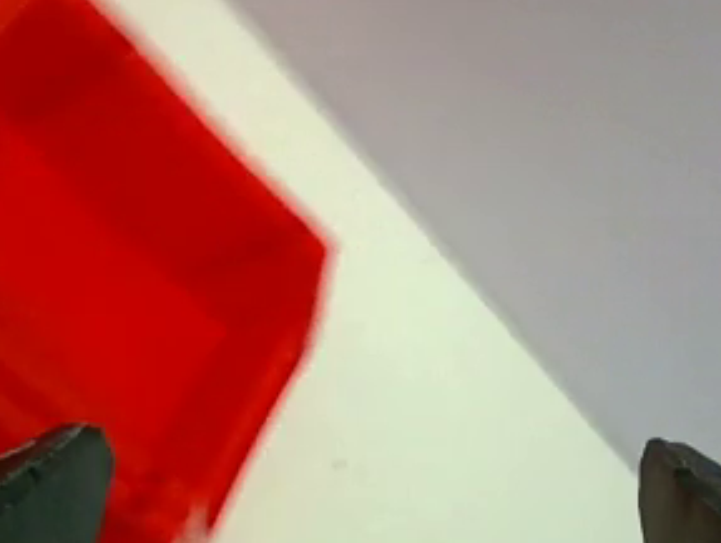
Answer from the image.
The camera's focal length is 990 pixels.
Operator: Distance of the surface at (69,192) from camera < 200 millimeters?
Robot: no
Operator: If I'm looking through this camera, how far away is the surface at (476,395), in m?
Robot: 0.536 meters
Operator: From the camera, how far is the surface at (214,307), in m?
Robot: 0.411 meters
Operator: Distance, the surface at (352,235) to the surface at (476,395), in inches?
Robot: 4.5 inches
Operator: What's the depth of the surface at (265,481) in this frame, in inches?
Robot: 16.7 inches
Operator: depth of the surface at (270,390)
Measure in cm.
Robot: 38.3 centimeters
